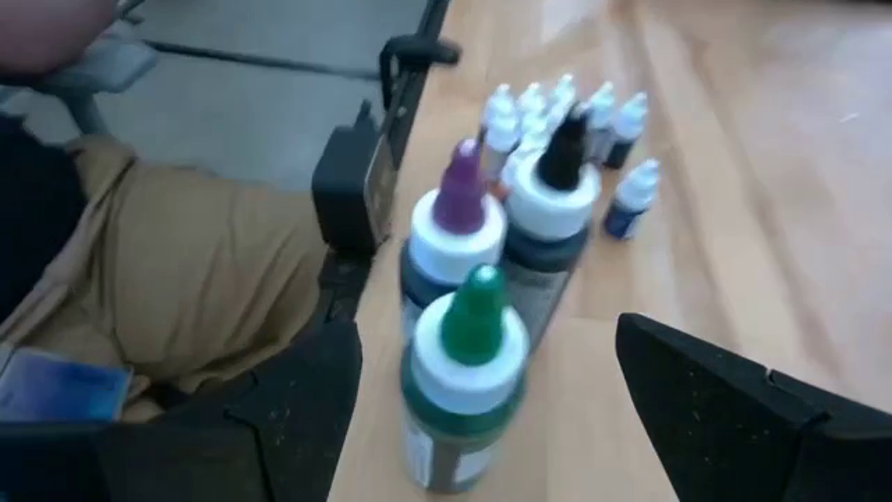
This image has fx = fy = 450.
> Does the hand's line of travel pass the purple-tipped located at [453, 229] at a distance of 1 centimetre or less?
Nope
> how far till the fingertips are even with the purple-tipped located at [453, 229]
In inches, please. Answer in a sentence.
The approach-axis offset between the TCP and the purple-tipped located at [453, 229] is 0.8 inches.
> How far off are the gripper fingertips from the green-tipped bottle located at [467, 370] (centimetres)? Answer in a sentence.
The straight-line distance between the gripper tips and the green-tipped bottle located at [467, 370] is 1.2 centimetres.
